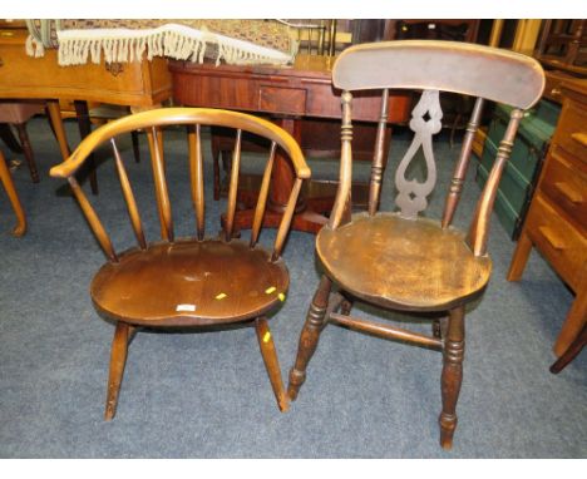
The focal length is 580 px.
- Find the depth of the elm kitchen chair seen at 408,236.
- Roughly 132.1 centimetres.
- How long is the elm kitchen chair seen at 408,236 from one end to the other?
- That's around 85.1 centimetres.
